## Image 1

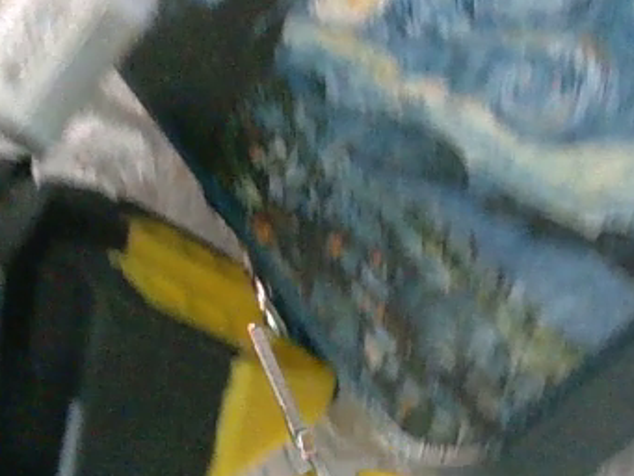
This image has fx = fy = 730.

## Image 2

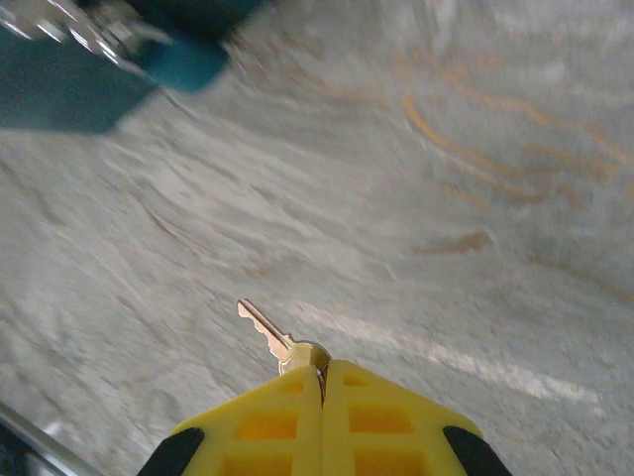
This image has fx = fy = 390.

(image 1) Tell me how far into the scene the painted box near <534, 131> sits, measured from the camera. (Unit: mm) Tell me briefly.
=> Maybe 148 mm.
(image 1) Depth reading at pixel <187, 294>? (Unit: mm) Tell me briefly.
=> Its depth is about 177 mm.
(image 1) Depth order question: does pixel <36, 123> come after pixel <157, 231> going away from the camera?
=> Nope
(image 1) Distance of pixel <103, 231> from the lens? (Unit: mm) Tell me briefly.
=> Its depth is about 187 mm.
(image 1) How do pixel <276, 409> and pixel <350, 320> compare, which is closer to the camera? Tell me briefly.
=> That would be pixel <350, 320>.
